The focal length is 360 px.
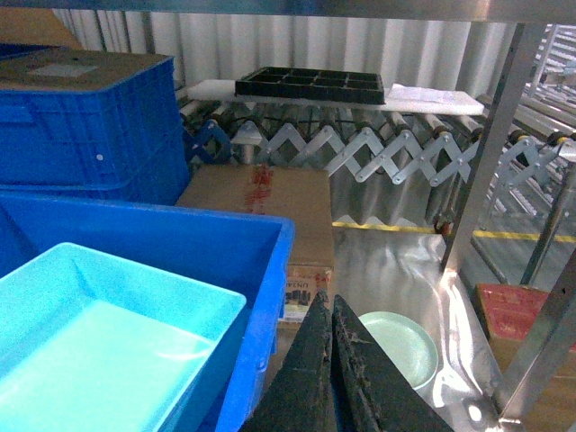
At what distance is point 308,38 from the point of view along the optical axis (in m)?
1.463

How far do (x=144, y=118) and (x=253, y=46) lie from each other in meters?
1.015

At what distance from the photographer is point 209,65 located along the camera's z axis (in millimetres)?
1587

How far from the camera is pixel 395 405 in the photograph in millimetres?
64

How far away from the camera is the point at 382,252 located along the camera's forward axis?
103.3 centimetres

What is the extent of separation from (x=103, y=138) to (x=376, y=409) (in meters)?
0.640

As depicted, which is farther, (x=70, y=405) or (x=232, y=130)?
(x=232, y=130)

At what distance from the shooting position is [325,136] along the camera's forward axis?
104.0 centimetres

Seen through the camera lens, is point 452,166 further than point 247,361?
Yes

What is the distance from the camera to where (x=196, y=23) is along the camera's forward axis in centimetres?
147.6

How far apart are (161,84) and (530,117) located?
1146mm

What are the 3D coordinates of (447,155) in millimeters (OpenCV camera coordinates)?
(455, -200, 1037)

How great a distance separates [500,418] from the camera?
636 mm

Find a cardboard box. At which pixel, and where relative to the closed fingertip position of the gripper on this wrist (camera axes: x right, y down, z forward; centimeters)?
(271, 202), offset (-5.7, -7.5, 78.4)

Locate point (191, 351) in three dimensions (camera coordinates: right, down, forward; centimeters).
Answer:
(-13.9, 17.8, 50.1)

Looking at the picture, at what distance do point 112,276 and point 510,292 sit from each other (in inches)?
38.91

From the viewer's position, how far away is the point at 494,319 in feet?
3.000
